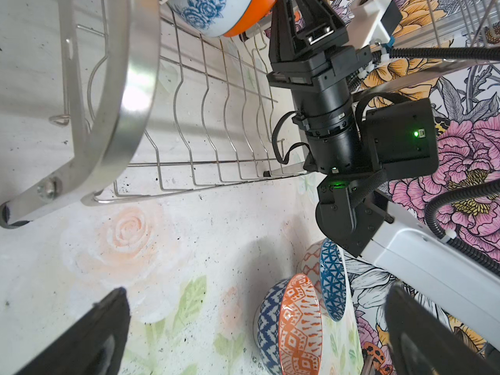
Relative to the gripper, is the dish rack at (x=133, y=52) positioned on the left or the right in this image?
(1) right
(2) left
2
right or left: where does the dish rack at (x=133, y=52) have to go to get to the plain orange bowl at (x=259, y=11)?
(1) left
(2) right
2
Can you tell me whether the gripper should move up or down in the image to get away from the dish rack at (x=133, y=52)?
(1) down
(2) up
1
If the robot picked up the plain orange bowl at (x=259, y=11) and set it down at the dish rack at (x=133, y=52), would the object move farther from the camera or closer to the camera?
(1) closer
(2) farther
1
